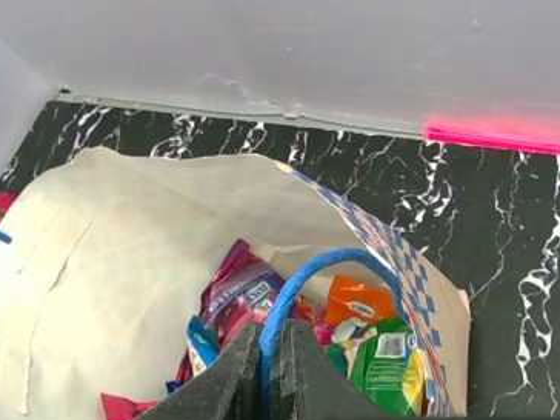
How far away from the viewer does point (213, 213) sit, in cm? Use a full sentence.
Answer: The camera sees point (213, 213) at a depth of 46.0 centimeters.
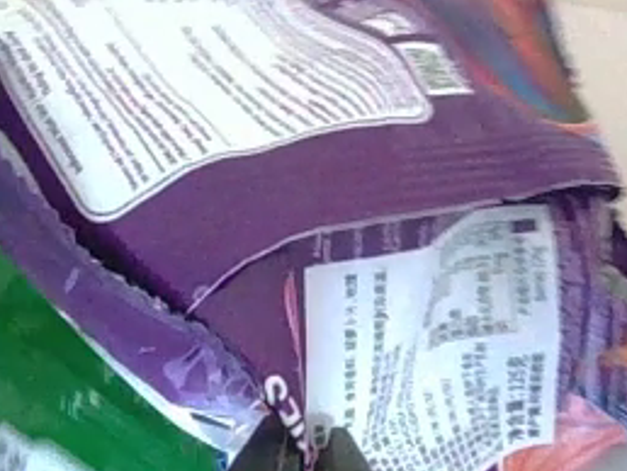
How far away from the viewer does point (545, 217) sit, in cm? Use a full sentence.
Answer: The camera sees point (545, 217) at a depth of 16.2 centimeters.
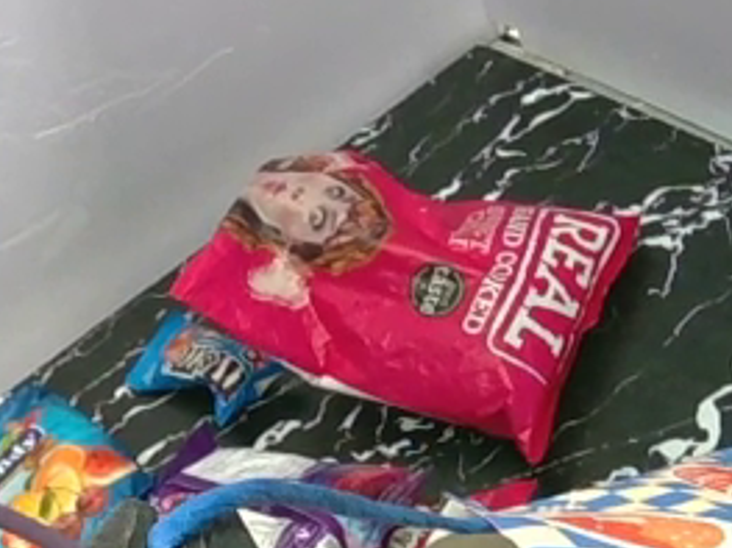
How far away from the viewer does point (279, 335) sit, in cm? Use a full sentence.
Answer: The camera sees point (279, 335) at a depth of 65.2 centimeters.
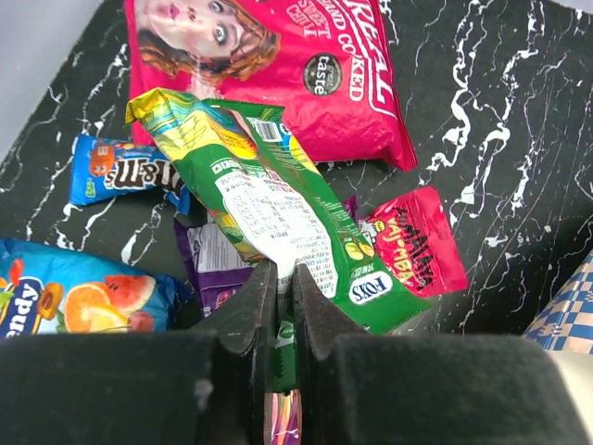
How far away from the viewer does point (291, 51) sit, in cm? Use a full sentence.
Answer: The camera sees point (291, 51) at a depth of 27.6 centimeters.
